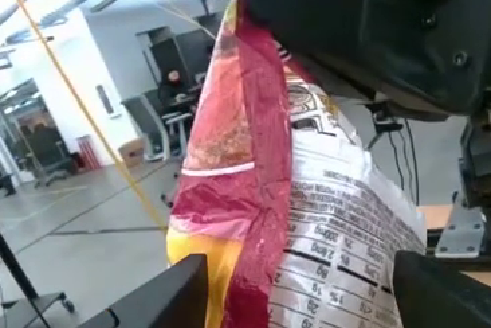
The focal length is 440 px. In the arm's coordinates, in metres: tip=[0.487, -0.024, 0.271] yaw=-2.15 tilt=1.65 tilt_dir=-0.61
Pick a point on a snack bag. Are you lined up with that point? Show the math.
Snack bag: pixel (282, 239)
Where the gripper would land if lowered straight down: (298, 265)
Gap right in the picture ≈ -0.001 m
Gap up in the picture ≈ -0.003 m
Picture right, in the arm's axes = (cos(yaw), sin(yaw)) = (cos(-2.15), sin(-2.15)) = (-0.547, -0.837)
Picture up, in the arm's axes = (-sin(yaw), cos(yaw)) = (0.837, -0.547)
Move = gap right * picture right + gap up * picture up = -0.001 * (-0.547, -0.837) + (-0.003) * (0.837, -0.547) = (-0.002, 0.002) m
Target = tip + move = (0.487, -0.024) + (-0.002, 0.002) = (0.485, -0.022) m
Length of the move = sqrt((-0.002)^2 + 0.002^2) = 0.003 m
Lined up (within 0.02 m)? 0.003 < 0.02, so yes
